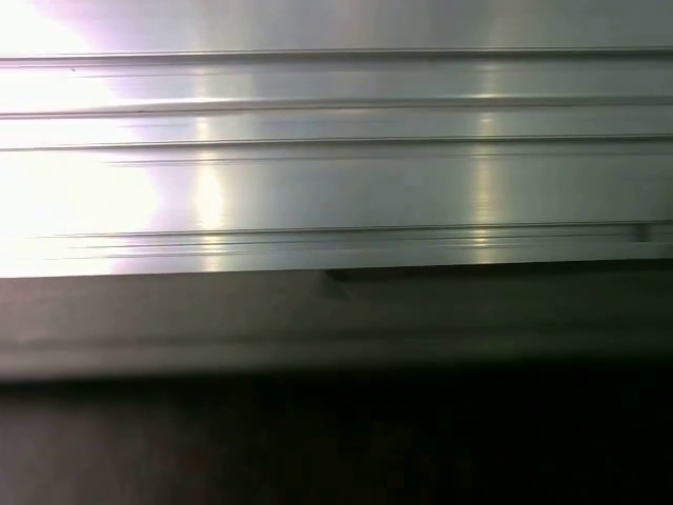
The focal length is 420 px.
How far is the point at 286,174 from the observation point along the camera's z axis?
0.649ft

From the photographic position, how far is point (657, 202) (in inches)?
8.18

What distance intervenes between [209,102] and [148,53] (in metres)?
0.034

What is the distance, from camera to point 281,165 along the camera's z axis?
197mm

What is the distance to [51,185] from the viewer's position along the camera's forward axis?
0.637 ft

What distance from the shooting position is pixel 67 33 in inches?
7.29

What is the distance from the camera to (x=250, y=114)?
0.192m

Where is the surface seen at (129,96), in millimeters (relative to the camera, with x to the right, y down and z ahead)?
(-94, -74, 189)

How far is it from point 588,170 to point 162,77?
0.682 ft

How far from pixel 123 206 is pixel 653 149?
25.9 centimetres

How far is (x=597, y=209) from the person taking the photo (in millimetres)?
208

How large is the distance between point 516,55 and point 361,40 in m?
0.073

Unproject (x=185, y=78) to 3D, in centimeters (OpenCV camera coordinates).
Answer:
(-6.8, -8.2, 18.8)

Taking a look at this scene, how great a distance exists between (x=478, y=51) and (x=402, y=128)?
0.049m

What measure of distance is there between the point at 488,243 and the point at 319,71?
0.383 feet

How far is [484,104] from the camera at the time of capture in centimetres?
19.5

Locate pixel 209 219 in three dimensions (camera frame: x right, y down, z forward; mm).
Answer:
(-60, -19, 199)

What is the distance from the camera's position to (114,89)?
0.188m
